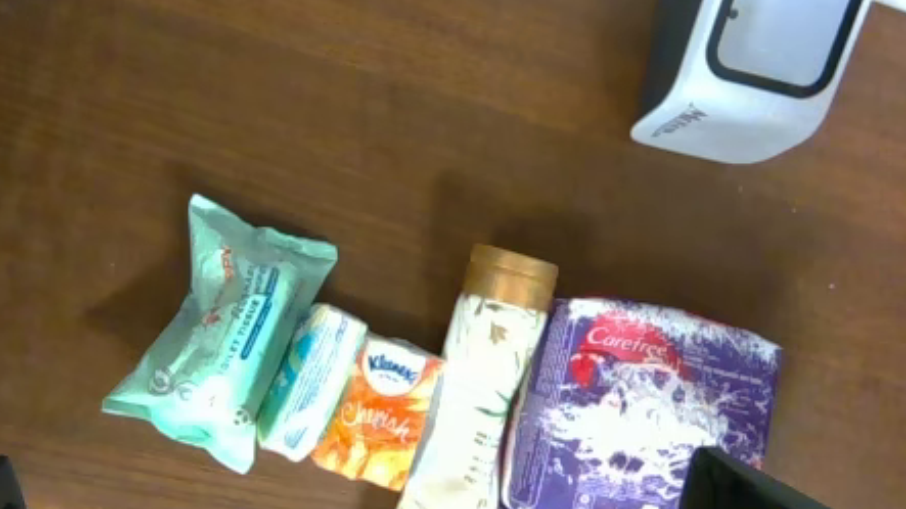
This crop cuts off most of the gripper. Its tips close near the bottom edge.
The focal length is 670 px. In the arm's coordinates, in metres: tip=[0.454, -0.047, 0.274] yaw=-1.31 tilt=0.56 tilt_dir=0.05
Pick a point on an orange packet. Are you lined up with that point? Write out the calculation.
Orange packet: at (377, 426)
Going straight down, the gripper lands at: (293, 366)
Gap right in the picture ≈ 0.044 m
Gap up in the picture ≈ -0.032 m
Picture right, in the arm's axes = (cos(yaw), sin(yaw)) = (cos(-1.31), sin(-1.31)) = (0.258, -0.966)
Picture up, in the arm's axes = (-sin(yaw), cos(yaw)) = (0.966, 0.258)
Move = gap right * picture right + gap up * picture up = 0.044 * (0.258, -0.966) + (-0.032) * (0.966, 0.258) = (-0.020, -0.051) m
Target = tip + move = (0.454, -0.047) + (-0.020, -0.051) = (0.434, -0.098) m
Length of the move = sqrt((-0.020)^2 + (-0.051)^2) = 0.055 m
Lined up (within 0.02 m)? 0.055 >= 0.02, so no
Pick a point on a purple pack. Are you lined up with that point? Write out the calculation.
Purple pack: at (649, 387)
Going straight down, the gripper lands at: (293, 366)
Gap right in the picture ≈ 0.179 m
Gap up in the picture ≈ -0.009 m
Picture right, in the arm's axes = (cos(yaw), sin(yaw)) = (cos(-1.31), sin(-1.31)) = (0.258, -0.966)
Picture up, in the arm's axes = (-sin(yaw), cos(yaw)) = (0.966, 0.258)
Move = gap right * picture right + gap up * picture up = 0.179 * (0.258, -0.966) + (-0.009) * (0.966, 0.258) = (0.037, -0.175) m
Target = tip + move = (0.454, -0.047) + (0.037, -0.175) = (0.491, -0.222) m
Length of the move = sqrt(0.037^2 + (-0.175)^2) = 0.179 m
Lined up (within 0.02 m)? 0.179 >= 0.02, so no
